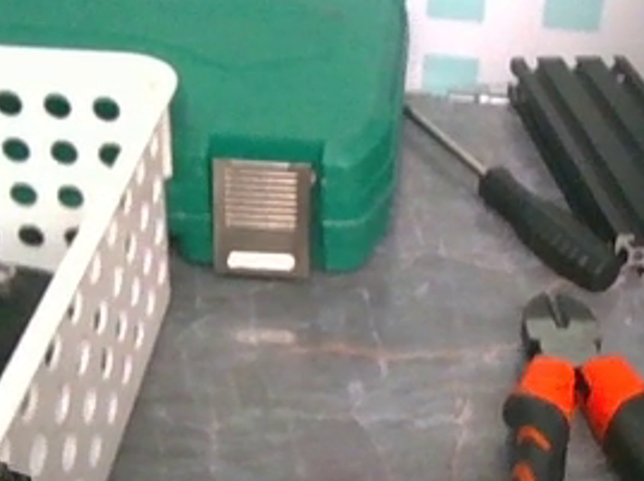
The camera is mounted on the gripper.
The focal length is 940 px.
Question: Distance of the spot at column 348, row 80 from camera < 260 mm? True or false?
Answer: False

Question: Distance of the spot at column 156, row 159 from camera < 200 mm? True or false?
Answer: False

Question: Distance of the spot at column 360, row 166 from camera < 700 mm? True or false?
Answer: True

Question: Distance of the spot at column 44, row 61 from camera < 420 mm? True or false?
Answer: True

Question: Distance of the spot at column 3, row 175 from camera < 600 mm? True or false?
Answer: True

Question: Distance of the spot at column 295, row 274 from camera < 220 mm? True or false?
Answer: False

Question: So is the spot at column 348, row 410 further from the camera than 170 mm, would you say? True or false?
Answer: True

